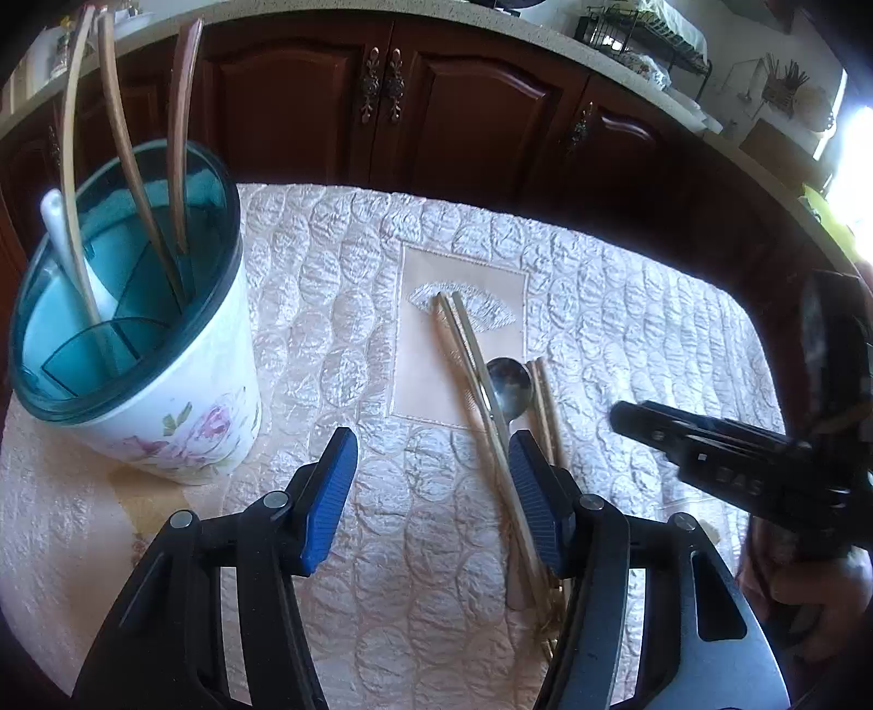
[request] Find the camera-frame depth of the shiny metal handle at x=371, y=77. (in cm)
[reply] 43.6
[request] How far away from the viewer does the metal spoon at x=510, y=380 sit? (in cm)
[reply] 21.0
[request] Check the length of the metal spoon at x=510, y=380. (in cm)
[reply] 3.9
